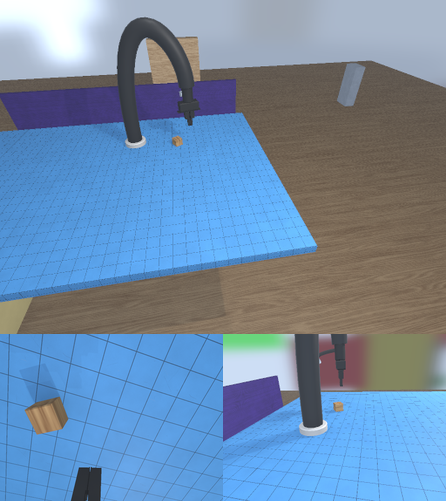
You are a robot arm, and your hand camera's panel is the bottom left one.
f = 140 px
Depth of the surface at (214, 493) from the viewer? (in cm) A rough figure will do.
The surface at (214, 493) sits about 27 centimetres away.
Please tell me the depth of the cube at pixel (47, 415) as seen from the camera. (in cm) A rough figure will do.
Depth: 16 centimetres.
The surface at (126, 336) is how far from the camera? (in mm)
Roughly 165 millimetres from the viewpoint.
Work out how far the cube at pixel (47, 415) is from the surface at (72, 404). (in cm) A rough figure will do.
They're about 4 centimetres apart.
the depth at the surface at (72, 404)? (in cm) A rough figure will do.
It's 19 centimetres away.
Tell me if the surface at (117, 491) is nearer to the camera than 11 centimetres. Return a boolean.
false
